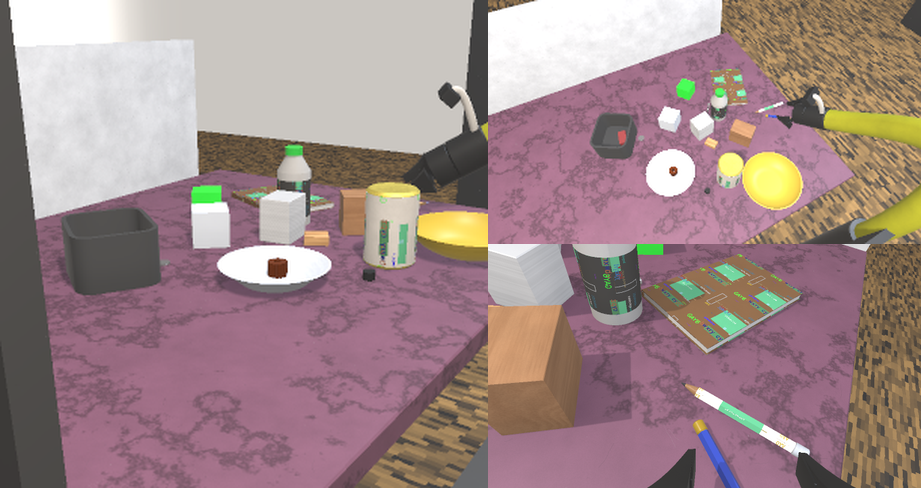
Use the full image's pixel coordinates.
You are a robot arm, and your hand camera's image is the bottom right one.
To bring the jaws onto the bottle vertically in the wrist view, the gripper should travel 11 cm up.
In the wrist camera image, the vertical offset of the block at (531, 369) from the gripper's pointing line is 6 cm up.
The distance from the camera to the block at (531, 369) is 16 cm.
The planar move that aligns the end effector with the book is 1 cm left and 8 cm up.
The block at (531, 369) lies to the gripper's left.
